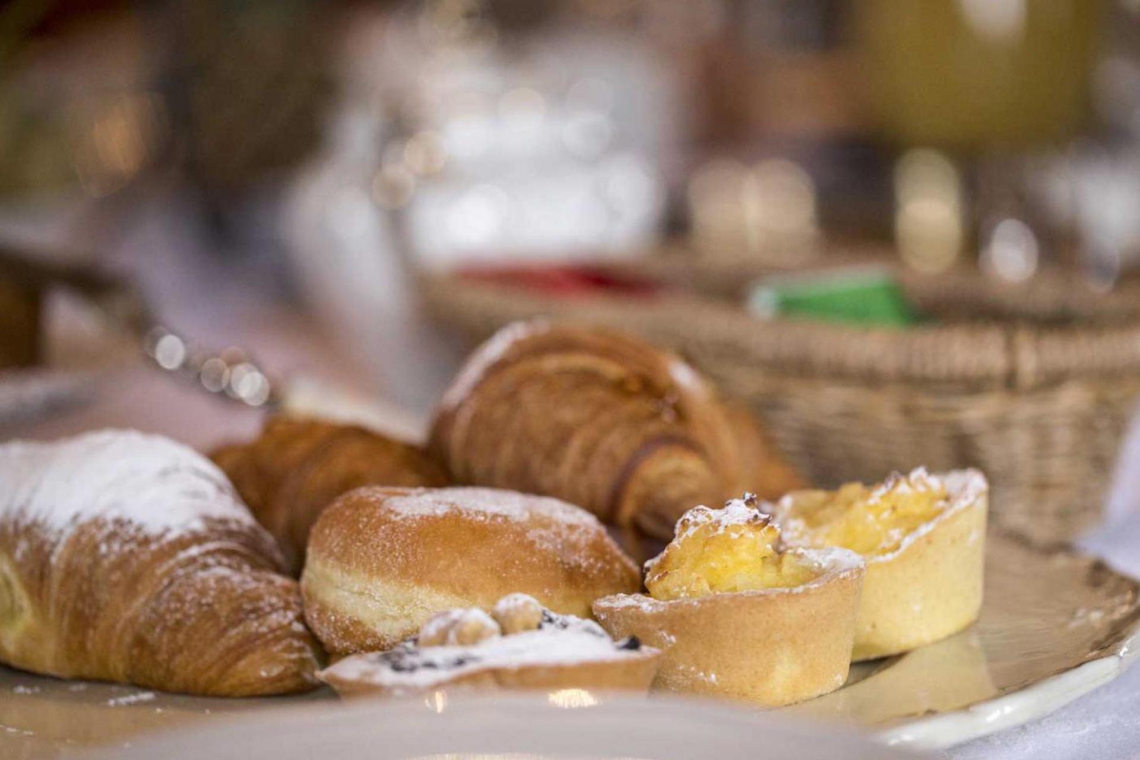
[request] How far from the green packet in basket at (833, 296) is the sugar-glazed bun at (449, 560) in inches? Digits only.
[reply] 13
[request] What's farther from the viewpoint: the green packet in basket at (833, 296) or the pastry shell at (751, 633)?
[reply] green packet in basket
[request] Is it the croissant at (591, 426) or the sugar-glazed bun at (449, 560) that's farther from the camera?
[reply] croissant
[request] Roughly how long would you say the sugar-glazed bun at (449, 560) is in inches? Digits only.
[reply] 3
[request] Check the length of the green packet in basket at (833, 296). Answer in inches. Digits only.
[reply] 3
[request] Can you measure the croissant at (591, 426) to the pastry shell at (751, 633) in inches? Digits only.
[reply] 5
